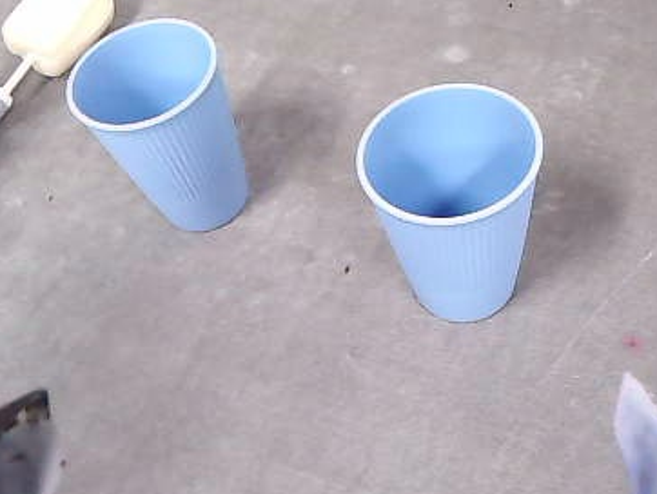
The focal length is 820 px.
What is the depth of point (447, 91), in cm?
38.3
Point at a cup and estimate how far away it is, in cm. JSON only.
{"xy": [451, 158], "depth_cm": 41.7}
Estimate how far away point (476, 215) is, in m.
0.34
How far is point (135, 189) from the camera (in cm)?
53.4
